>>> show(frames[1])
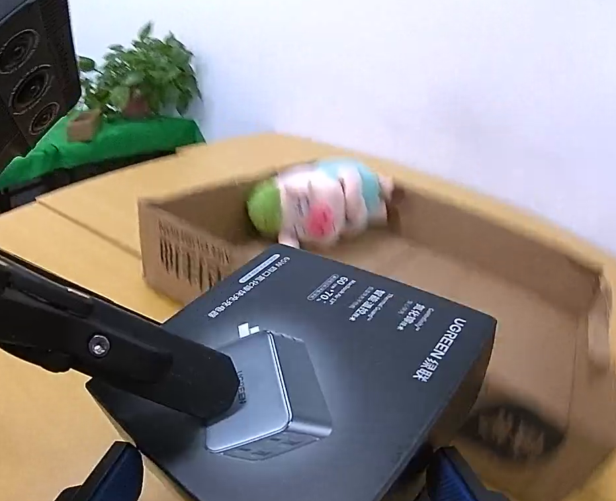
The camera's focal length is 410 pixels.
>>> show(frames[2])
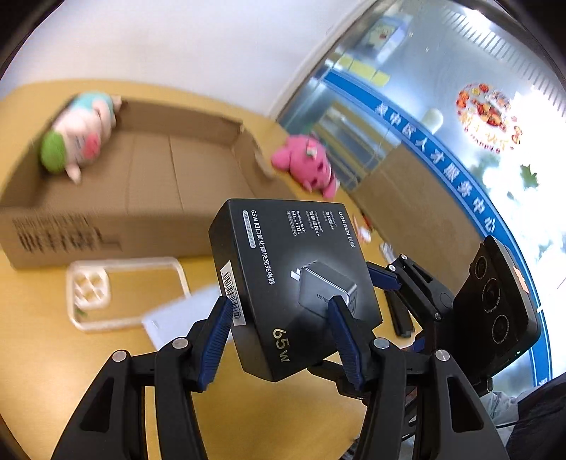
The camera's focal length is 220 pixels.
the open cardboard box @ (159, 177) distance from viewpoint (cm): 32
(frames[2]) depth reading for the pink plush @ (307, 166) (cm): 58
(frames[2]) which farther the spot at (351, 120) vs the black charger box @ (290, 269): spot at (351, 120)
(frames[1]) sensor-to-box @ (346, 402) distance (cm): 11
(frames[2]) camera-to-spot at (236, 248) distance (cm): 11
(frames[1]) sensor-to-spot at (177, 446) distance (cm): 10
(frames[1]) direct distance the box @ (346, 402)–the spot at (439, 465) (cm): 4
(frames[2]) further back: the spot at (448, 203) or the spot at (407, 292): spot at (448, 203)
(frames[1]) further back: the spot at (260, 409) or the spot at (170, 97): spot at (170, 97)
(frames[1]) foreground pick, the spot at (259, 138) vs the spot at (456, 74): spot at (456, 74)
